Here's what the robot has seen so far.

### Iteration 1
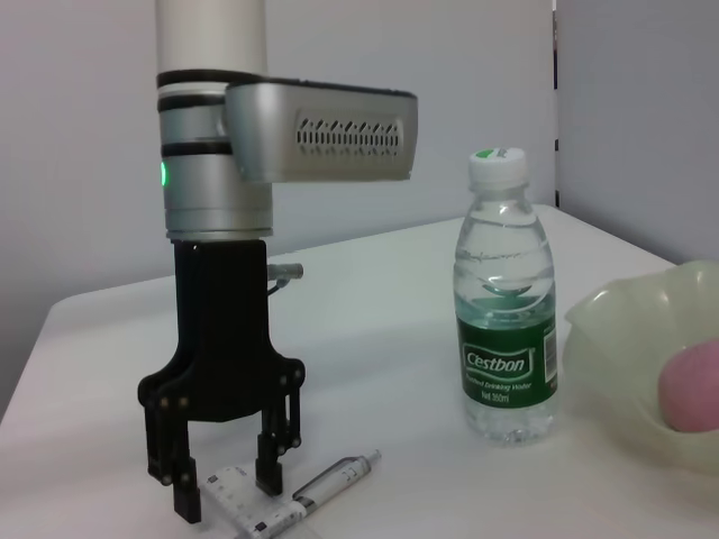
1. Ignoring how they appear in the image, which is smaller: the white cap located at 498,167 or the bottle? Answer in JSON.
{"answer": "white cap"}
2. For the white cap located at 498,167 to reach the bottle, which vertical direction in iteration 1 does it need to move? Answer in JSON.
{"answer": "down"}

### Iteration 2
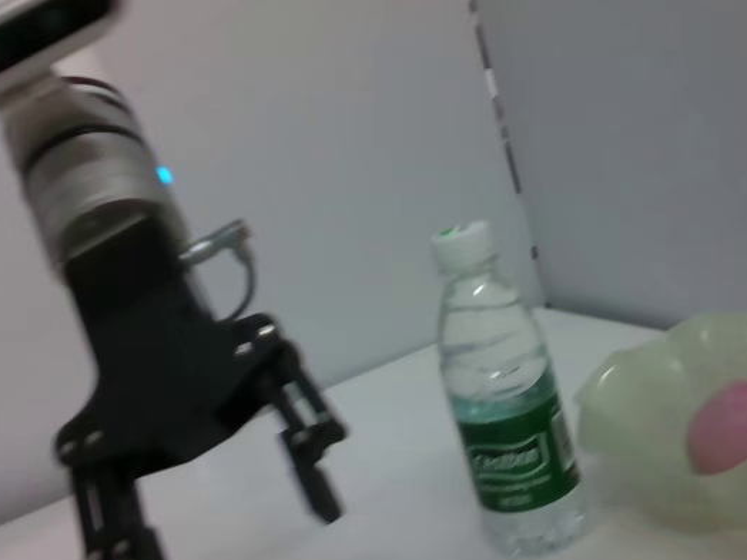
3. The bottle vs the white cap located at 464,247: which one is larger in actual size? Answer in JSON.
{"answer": "bottle"}
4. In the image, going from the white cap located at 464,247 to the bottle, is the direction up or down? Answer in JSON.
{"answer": "down"}
